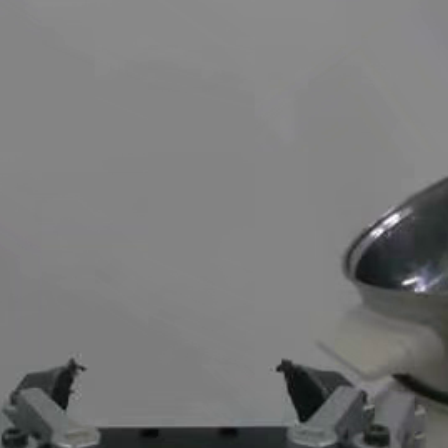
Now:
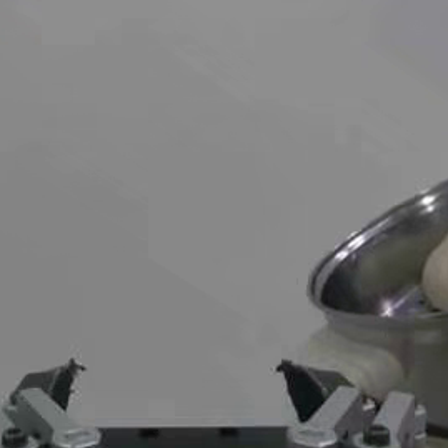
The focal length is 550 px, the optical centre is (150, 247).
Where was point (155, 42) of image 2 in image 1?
[189, 19]
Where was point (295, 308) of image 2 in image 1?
[325, 292]
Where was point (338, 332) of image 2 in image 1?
[375, 308]
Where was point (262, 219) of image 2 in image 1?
[293, 198]
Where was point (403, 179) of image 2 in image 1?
[438, 159]
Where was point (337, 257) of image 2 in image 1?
[372, 234]
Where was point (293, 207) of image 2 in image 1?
[325, 187]
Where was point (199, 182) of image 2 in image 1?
[230, 160]
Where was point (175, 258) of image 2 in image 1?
[206, 237]
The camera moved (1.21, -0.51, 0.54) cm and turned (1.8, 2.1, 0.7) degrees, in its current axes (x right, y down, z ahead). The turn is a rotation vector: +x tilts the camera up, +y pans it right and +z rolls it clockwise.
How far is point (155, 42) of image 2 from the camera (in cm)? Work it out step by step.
Match in image 1: (189, 19)
Lens distortion: small
With the camera's turn undone = (189, 19) rotated by (-1.8, -2.1, -0.7) degrees = (166, 39)
Parallax in x = 166 - 155 = 11 px
Pixels from centre = 166 - 150 = 16 px
Depth = (focal length * move right - pixels from centre * move ahead) / parallax = (550 * 1.21 - 16 * 0.54) / 11 = (665.5 - 8.64) / 11 = 656.86 / 11 = 59.7 cm
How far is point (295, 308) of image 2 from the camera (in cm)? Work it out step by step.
Match in image 1: (325, 292)
Lens distortion: small
With the camera's turn undone = (325, 292) rotated by (-1.8, -2.1, -0.7) degrees = (304, 307)
Parallax in x = 304 - 295 = 9 px, too small to triangulate
Depth ~ 64.1 cm
